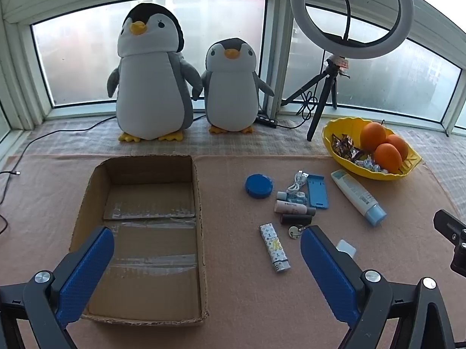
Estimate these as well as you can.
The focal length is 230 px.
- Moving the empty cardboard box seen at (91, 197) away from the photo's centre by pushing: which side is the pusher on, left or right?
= right
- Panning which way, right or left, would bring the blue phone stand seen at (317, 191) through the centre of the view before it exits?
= right
